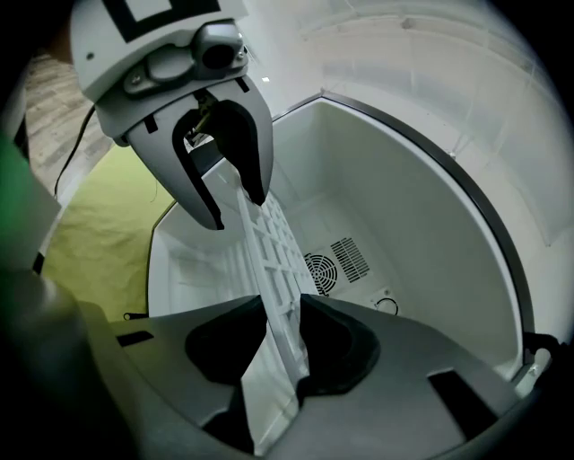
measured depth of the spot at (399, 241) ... 6.1 inches
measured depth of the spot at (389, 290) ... 8.1 inches
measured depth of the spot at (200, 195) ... 3.3 inches
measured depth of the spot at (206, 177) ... 8.0 inches
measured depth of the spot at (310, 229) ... 12.4 inches
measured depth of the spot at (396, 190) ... 4.8 inches
